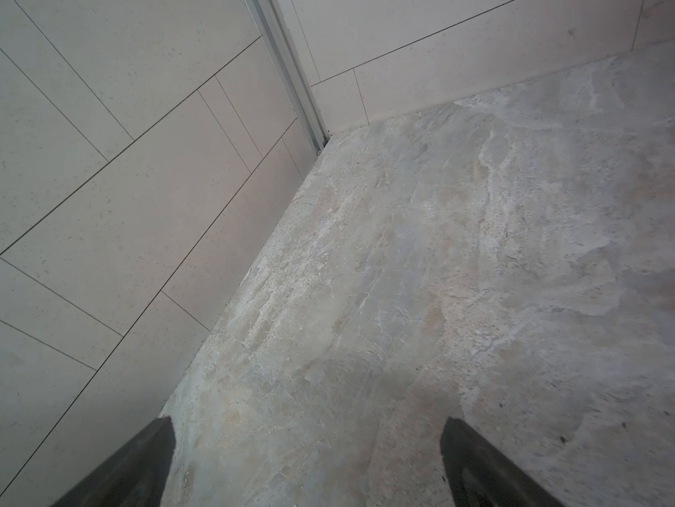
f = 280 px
the point at [271, 225] camera range (cm) = 44
the point at [22, 400] distance to camera (cm) = 21
depth at the point at [355, 49] (cm) = 45
more distant of the point at [230, 285] / the point at [179, 485] = point at [230, 285]
